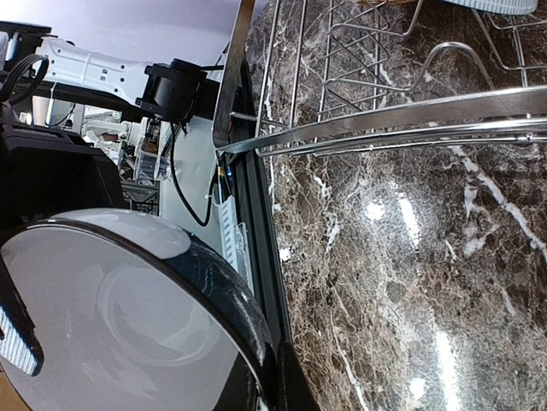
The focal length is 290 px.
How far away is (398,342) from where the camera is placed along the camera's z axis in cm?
17.7

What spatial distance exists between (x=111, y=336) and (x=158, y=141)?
1.09 meters

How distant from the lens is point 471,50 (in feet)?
0.49

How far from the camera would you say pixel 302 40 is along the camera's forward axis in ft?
1.02

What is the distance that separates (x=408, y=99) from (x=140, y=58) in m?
0.57

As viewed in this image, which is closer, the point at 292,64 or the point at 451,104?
the point at 451,104

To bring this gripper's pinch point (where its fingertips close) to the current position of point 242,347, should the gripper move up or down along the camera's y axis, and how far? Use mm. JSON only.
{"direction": "up", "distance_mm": 18}

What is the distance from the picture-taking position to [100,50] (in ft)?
1.65

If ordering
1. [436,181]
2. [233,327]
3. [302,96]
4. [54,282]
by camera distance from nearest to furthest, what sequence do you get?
[233,327] → [54,282] → [436,181] → [302,96]

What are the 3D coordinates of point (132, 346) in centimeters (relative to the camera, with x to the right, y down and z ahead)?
(-6.1, 6.4, 11.4)

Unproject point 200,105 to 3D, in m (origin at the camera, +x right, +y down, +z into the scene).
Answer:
(-0.095, -0.147, 0.406)

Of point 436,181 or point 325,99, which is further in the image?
point 325,99

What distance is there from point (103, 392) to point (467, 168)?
0.23m

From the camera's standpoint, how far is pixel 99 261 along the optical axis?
3.80 inches

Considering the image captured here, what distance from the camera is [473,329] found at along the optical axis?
0.442ft

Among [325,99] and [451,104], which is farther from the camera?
[325,99]

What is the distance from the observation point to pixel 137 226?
7.1 cm

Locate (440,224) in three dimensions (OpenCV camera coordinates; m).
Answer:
(0.114, 0.012, 0.167)

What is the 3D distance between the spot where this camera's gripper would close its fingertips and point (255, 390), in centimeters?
2.5

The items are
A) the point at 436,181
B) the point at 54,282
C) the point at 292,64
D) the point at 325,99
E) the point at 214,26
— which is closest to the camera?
the point at 54,282

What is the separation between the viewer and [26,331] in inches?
2.38

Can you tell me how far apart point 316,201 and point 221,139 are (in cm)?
11.2

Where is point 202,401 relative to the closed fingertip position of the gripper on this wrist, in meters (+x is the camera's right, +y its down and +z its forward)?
(-0.027, 0.030, 0.009)

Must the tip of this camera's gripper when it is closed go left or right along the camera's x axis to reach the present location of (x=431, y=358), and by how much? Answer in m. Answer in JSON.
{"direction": "right", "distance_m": 0.108}

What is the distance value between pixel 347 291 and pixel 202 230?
334 mm

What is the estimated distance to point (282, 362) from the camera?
77mm

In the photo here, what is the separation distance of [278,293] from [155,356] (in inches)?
7.89
